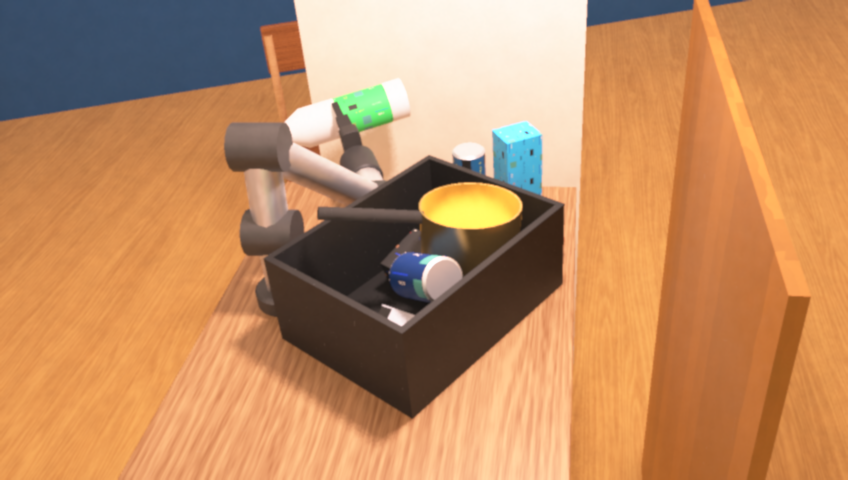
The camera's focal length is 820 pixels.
The distance of point (347, 251) from the bottle near (357, 109) is about 46cm.
Measured from the camera, the bottle near (357, 109) is 177cm away.
Point (659, 361) lies at roughly 184cm from the camera.
The distance from the pot near (453, 212) to the can near (423, 275) is 23cm.
From where the picture was taken, the can near (423, 275) is about 124cm away.
